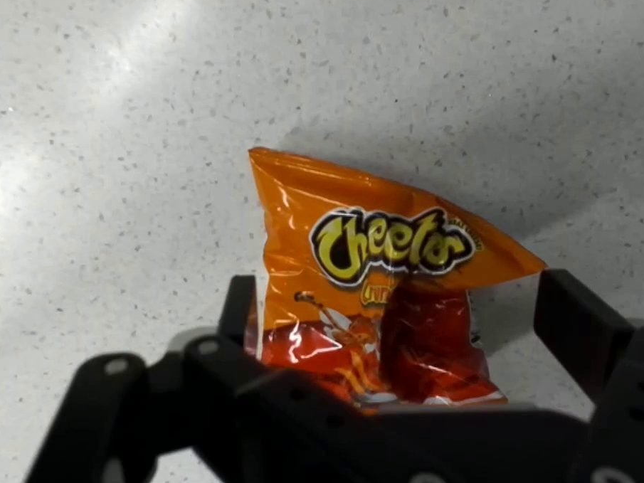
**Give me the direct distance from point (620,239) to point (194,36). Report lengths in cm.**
21.4 cm.

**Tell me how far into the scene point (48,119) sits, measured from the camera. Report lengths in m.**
0.225 m.

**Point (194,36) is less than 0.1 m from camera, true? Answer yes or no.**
No.

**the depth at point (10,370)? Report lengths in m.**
0.257 m.

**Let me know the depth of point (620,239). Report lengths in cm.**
25.0 cm.

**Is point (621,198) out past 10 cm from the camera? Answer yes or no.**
Yes.

